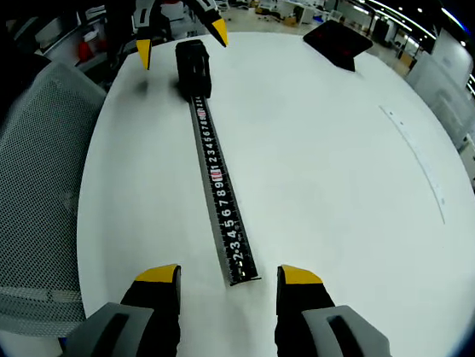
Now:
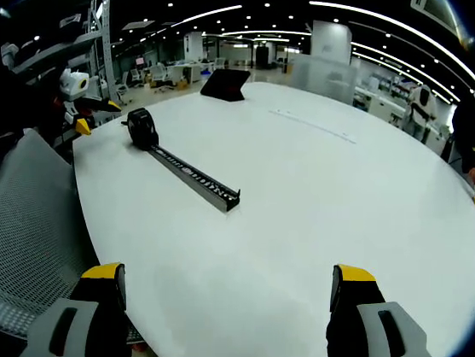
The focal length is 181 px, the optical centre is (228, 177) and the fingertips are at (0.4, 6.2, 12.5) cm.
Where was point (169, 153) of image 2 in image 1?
[210, 117]
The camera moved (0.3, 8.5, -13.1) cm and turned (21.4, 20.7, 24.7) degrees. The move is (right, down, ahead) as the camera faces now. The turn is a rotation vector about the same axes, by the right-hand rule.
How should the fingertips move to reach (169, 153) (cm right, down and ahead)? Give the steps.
Match in image 1: (210, 117)
Lens distortion: small
Without the rotation = (210, 117) rotated by (-21.4, -20.7, -24.7) degrees = (130, 211)
Disparity in y = 211 - 153 = 58 px
Pixels from centre = 211 - 177 = 34 px
Depth = (focal length * move down - pixels from centre * move ahead) / disparity = (181 * 8.5 - 34 * (-13.1)) / 58 = (1538.5 - (-445.4)) / 58 = 1983.9 / 58 = 34.2 cm
Right of the camera ≈ -11.6 cm
Down from the camera ≈ -4.7 cm
From the fingertips = (right, down, depth) - fingertips = (-11.6, -4.7, 34.2) - (0.4, 6.2, 12.5) = (-12.0, -10.9, 21.7) cm
Is that point where the fingertips would close? no
